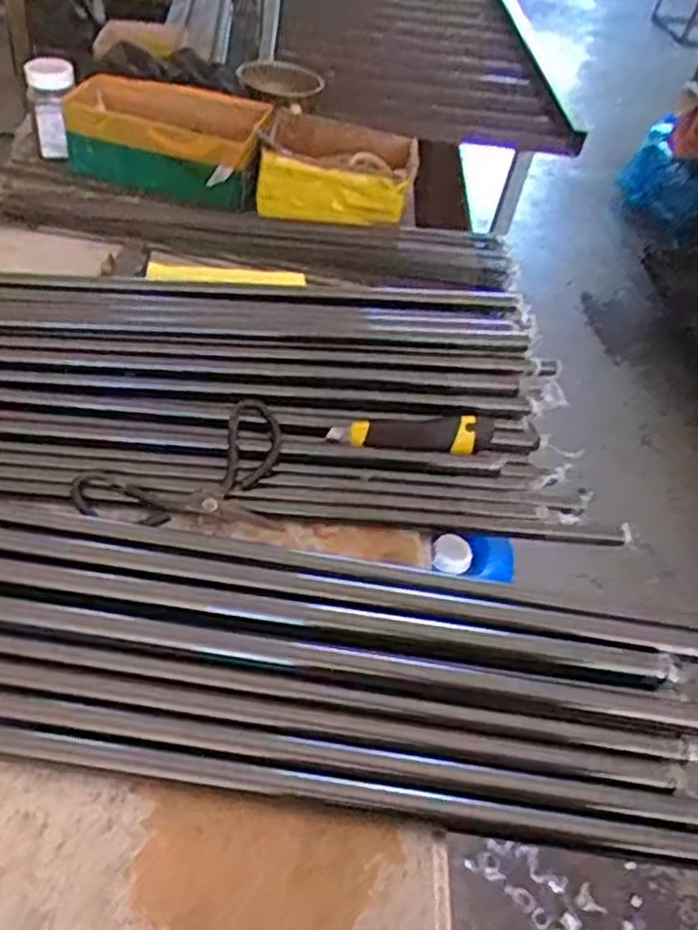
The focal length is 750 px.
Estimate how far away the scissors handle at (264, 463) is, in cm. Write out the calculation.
Edges: (256, 399), (245, 491)
Real size: about 8.7 cm
Size in the image = sqrt((256 - 245)^2 + (491 - 399)^2) = 93 px
Distance from the camera = focal length * real size / size in the image = 750 * 8.7 / 93 = 70.2 cm
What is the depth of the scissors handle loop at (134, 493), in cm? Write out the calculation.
Edges: (69, 492), (170, 510)
Real size: about 9.0 cm
Size in the image = sqrt((170 - 69)^2 + (510 - 492)^2) = 103 px
Distance from the camera = focal length * real size / size in the image = 750 * 9.0 / 103 = 65.5 cm
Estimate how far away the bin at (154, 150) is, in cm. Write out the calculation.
Edges: (62, 113), (257, 154)
Real size: about 28.4 cm
Size in the image = sqrt((257 - 62)^2 + (154 - 113)^2) = 199 px
Distance from the camera = focal length * real size / size in the image = 750 * 28.4 / 199 = 107.0 cm
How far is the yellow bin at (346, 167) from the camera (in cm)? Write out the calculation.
Edges: (259, 167), (419, 167)
Real size: about 22.6 cm
Size in the image = 419 - 259 = 160 px
Distance from the camera = focal length * real size / size in the image = 750 * 22.6 / 160 = 105.9 cm
